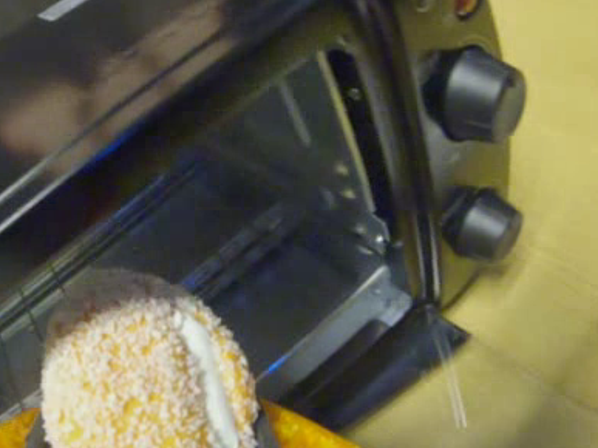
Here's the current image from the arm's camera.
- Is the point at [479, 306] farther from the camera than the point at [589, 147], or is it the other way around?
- The point at [589, 147]
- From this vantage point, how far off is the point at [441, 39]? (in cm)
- Roughly 13.5 cm
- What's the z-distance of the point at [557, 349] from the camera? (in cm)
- Roughly 22.0 cm
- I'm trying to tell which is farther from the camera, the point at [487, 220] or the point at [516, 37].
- The point at [516, 37]
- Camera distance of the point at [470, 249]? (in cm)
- Roughly 19.8 cm
